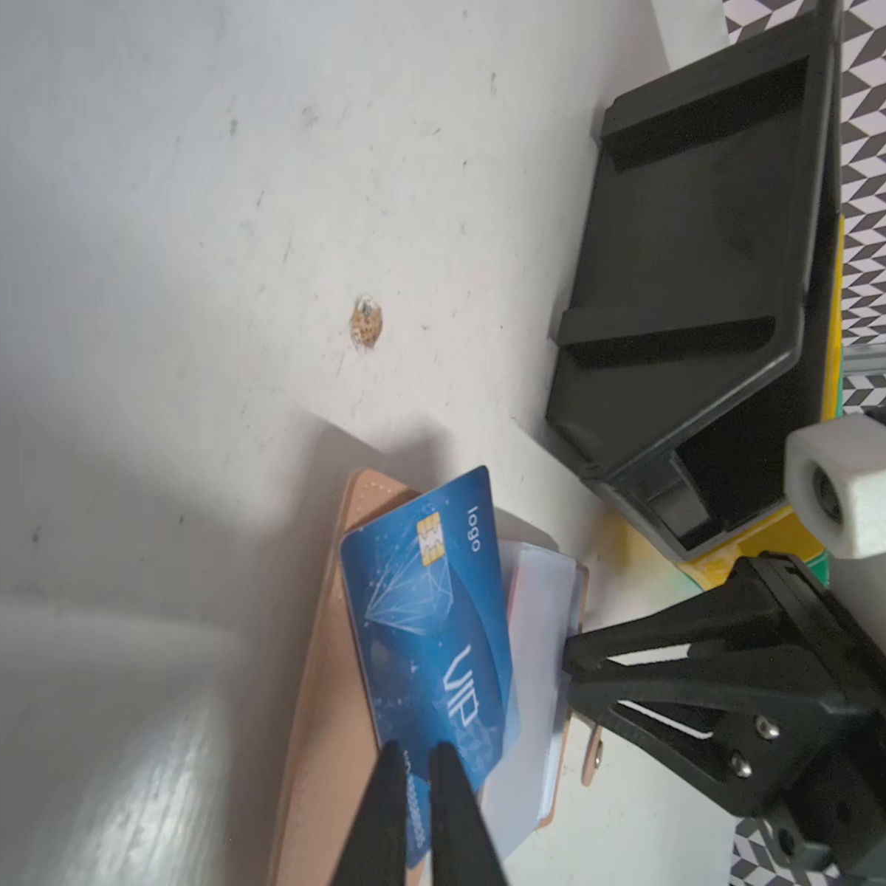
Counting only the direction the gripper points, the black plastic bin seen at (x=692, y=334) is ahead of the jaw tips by 10.3 cm.
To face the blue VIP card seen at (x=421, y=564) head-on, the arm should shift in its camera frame up.
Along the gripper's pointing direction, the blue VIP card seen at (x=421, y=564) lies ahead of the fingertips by 3.9 cm.
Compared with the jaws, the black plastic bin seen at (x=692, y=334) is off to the right.
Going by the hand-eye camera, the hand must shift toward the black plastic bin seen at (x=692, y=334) up.
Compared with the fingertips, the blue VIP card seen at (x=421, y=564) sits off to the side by 0.8 cm right.
